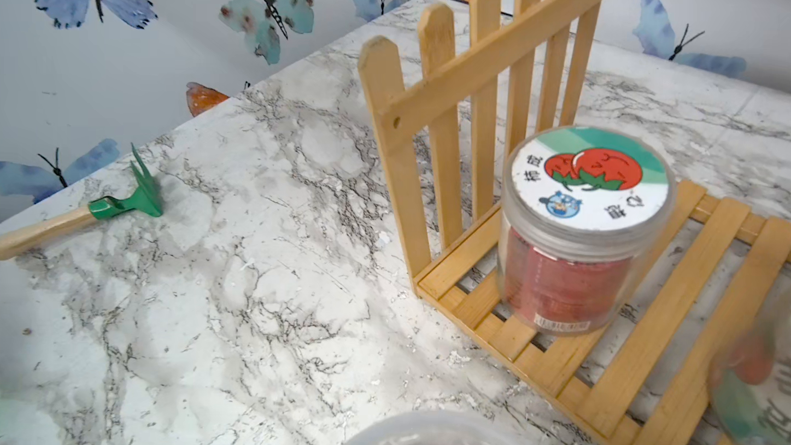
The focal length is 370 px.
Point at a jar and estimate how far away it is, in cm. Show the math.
Location: (590, 187)
Endpoints: (502, 191), (637, 260)
Span in the image = √((637 − 502)² + (260 − 191)²) = 152 px
Physical span ≈ 7.2 cm
Distance = focal length × physical span / span in the image = 370 × 7.2 / 152 = 17.5 cm
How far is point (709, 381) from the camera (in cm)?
20.7
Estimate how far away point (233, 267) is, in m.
0.326
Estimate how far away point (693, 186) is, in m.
0.291
